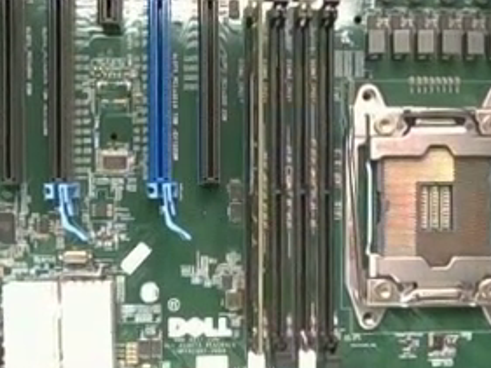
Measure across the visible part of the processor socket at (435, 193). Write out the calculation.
True size: about 8.3 cm
Edge pixels: (435, 109), (435, 307)
Size in pixels = 307 - 109 = 198 px
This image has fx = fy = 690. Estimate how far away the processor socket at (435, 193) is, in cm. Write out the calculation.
Distance = focal length * true size / size in pixels = 690 * 8.3 / 198 = 28.9 cm
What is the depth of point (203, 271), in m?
0.288
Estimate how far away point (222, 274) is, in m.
0.288
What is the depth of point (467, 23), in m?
0.291
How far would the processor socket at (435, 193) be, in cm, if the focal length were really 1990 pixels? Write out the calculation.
Distance = focal length * true size / size in pixels = 1990 * 8.3 / 198 = 83.4 cm
